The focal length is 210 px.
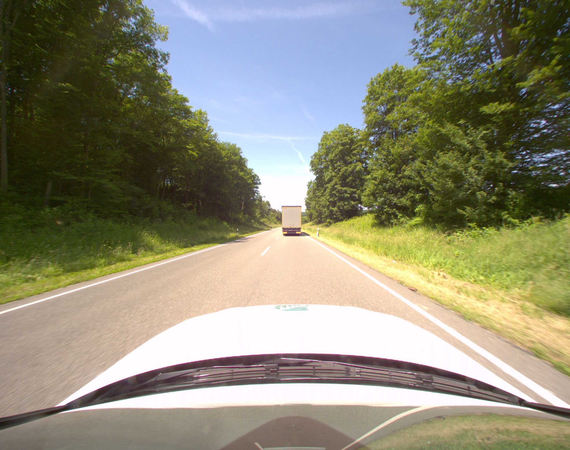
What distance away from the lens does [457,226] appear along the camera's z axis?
10418 millimetres

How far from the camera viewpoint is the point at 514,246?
6014mm

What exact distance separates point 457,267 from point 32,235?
16.9 m

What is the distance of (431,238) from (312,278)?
7.76m

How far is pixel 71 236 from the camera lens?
36.2 feet

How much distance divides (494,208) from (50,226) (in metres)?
23.3

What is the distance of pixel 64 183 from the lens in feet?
59.0

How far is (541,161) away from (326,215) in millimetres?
33040

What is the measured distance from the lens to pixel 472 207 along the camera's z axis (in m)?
9.91

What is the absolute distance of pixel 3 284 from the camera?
5.66 metres

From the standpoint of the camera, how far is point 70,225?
13.6 meters

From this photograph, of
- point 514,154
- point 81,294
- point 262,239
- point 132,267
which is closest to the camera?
point 81,294

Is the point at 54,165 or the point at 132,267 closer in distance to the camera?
the point at 132,267

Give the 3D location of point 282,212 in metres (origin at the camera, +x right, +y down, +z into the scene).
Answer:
(-0.76, -1.38, 26.82)

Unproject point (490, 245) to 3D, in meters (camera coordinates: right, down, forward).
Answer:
(6.91, 0.73, 7.31)

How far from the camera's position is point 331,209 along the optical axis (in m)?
37.5

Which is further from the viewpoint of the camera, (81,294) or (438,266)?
(438,266)

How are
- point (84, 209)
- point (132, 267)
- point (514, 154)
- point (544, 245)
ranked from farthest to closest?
point (84, 209) > point (514, 154) > point (132, 267) > point (544, 245)

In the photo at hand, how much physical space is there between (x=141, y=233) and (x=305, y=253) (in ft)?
40.5

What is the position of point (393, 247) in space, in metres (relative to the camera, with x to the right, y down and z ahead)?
(4.88, 1.07, 9.90)

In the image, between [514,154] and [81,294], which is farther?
[514,154]

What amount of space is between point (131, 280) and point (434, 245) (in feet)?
35.6

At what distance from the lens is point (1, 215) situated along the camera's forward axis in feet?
36.3
